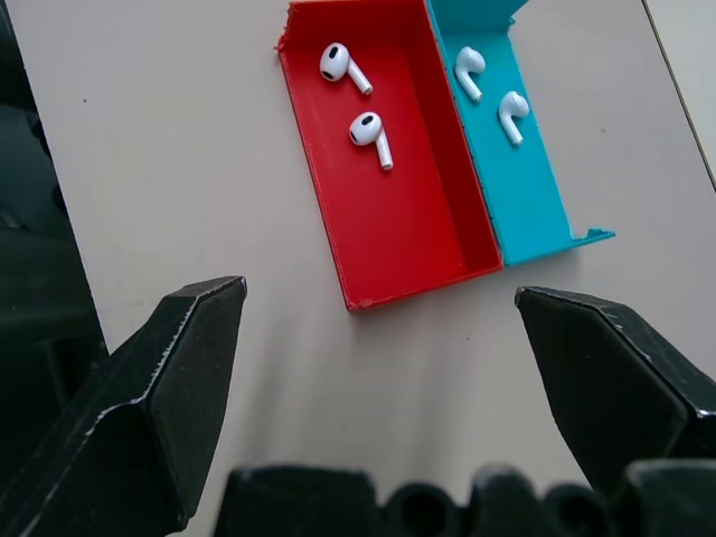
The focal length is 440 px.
Operator: What depth would a depth sensor at the camera report for the red tray seen at (393, 190), in millimetres?
Robot: 231
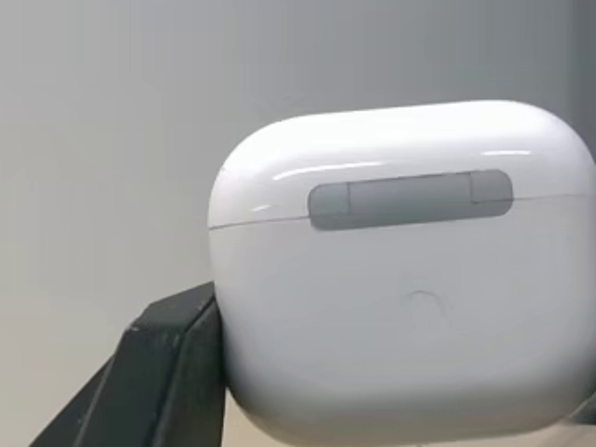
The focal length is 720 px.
Operator: What depth would a depth sensor at the camera report for the white case seen at (409, 275), in millimetres?
Robot: 87
